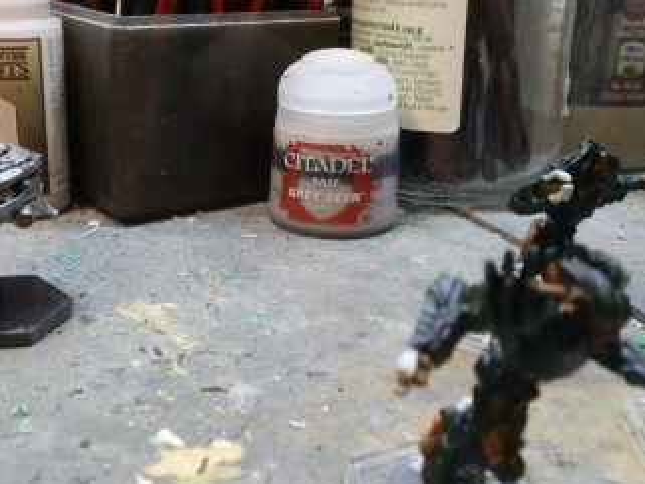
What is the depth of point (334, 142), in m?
0.199
